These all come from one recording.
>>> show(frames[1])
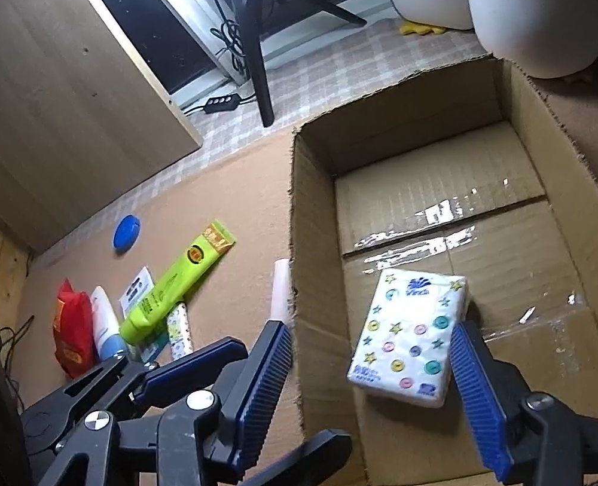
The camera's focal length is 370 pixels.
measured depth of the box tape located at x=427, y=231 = 24.5 cm
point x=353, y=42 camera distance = 41.9 cm
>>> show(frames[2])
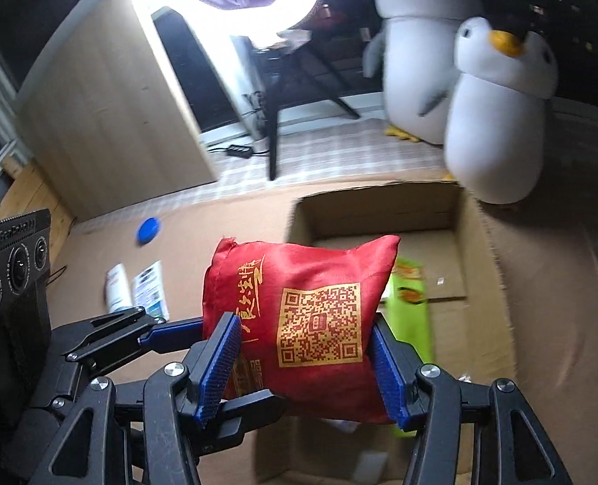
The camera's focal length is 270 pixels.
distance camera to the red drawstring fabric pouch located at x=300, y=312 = 11.5 cm
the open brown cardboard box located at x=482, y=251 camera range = 18.2 cm
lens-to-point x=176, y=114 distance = 36.3 cm
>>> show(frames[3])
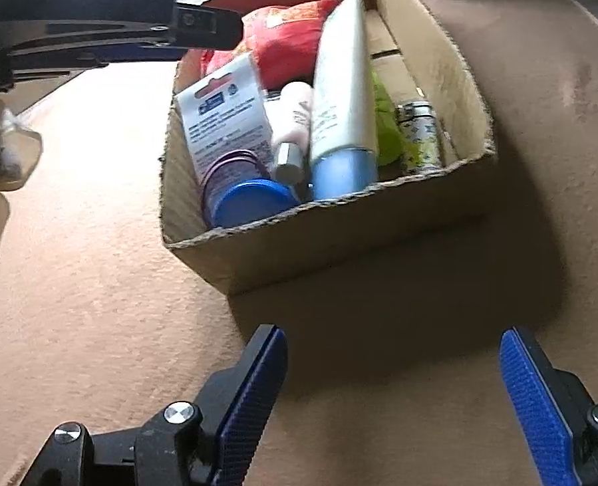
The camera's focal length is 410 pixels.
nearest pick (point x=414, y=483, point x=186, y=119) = point x=414, y=483
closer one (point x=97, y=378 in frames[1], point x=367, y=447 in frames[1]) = point x=97, y=378 in frames[1]
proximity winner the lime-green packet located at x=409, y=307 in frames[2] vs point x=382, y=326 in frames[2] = point x=382, y=326 in frames[2]
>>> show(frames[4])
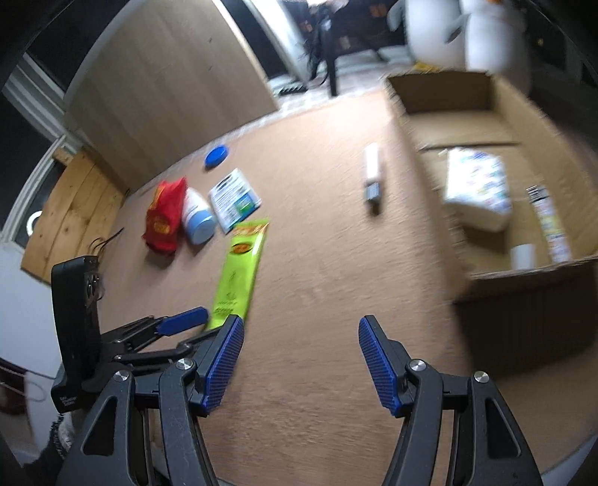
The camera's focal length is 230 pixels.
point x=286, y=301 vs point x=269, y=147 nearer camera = point x=286, y=301
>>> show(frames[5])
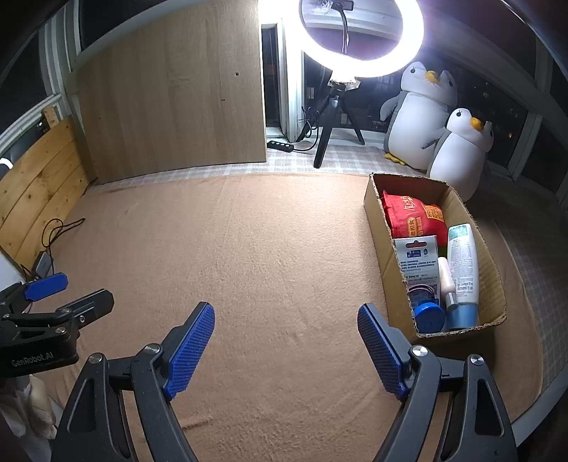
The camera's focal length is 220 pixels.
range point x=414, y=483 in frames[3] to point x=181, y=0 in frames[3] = 62.4 cm
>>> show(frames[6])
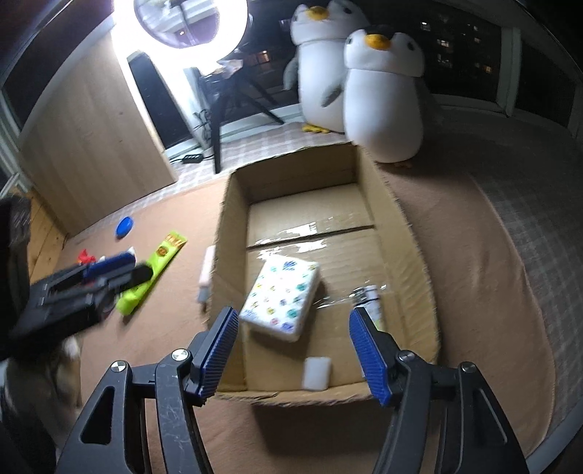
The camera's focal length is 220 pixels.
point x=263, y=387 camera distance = 18.5 cm
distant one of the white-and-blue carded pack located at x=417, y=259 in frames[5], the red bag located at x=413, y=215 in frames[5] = the red bag
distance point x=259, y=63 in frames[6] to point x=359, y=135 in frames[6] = 30.3 cm
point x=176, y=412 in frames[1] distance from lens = 7.6 cm
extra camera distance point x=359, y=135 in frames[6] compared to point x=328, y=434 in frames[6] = 11.6 cm
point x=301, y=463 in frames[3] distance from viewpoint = 18.7 cm
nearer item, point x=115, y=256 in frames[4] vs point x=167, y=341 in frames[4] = point x=167, y=341 in frames[4]
